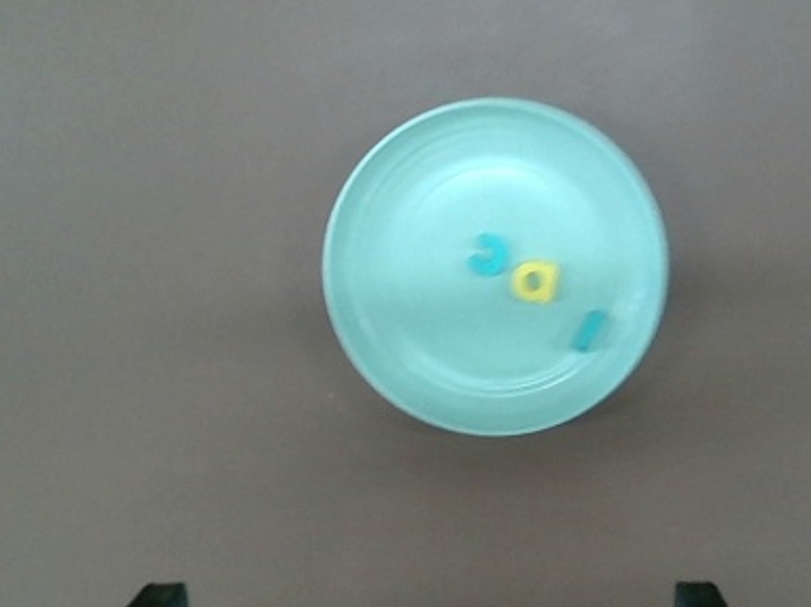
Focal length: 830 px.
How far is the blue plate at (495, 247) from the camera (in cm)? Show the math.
Real size ≈ 19.9 cm
Edge pixels: (323, 266), (667, 266)
Size in pixels = 667 − 323 = 344 px
Depth = focal length × real size ÷ size in pixels = 830 × 19.9 ÷ 344 = 48.0 cm
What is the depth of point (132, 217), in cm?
50.8
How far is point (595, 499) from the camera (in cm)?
52.4
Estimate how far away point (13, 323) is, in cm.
52.5
